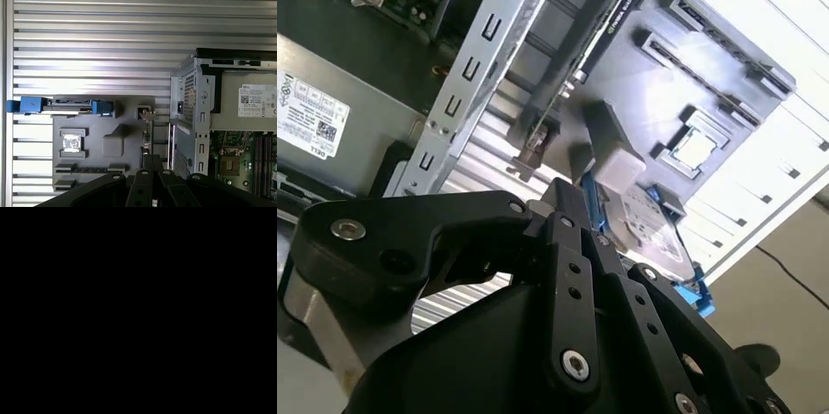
| farther from viewpoint the spot at pixel (x=197, y=115) vs the upright expansion card @ (x=148, y=133) | upright expansion card @ (x=148, y=133) |
| distance between the spot at pixel (x=2, y=44) and the upright expansion card @ (x=148, y=133) (millimeters) | 367 |
| nearer item, the spot at pixel (x=133, y=96) vs the spot at pixel (x=58, y=203) | spot at pixel (x=58, y=203) |
| Distance (the spot at pixel (x=58, y=203), the spot at pixel (x=172, y=140)) (millimeters) | 274 |
| the spot at pixel (x=235, y=86) distance from viewpoint (millimeters) | 224 |
| estimated depth of the spot at pixel (x=172, y=140) (millimeters) | 329 |
| real distance the spot at pixel (x=133, y=96) to the spot at pixel (x=235, y=86) (millimeters) | 205 |
